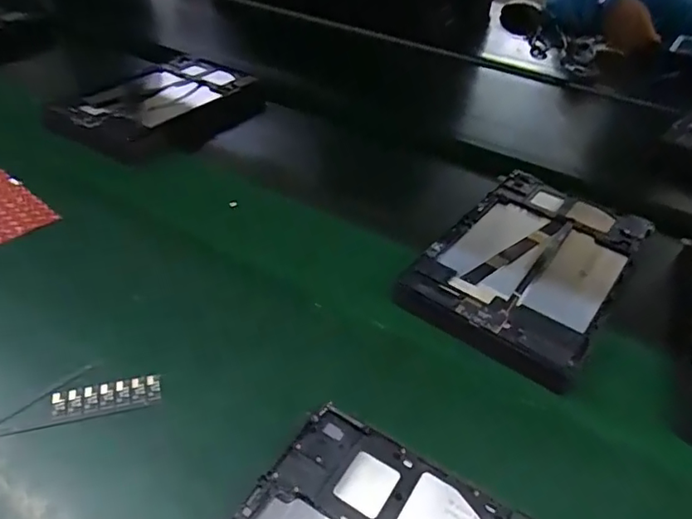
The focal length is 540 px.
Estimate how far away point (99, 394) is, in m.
0.371
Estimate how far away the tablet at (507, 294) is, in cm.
49.8
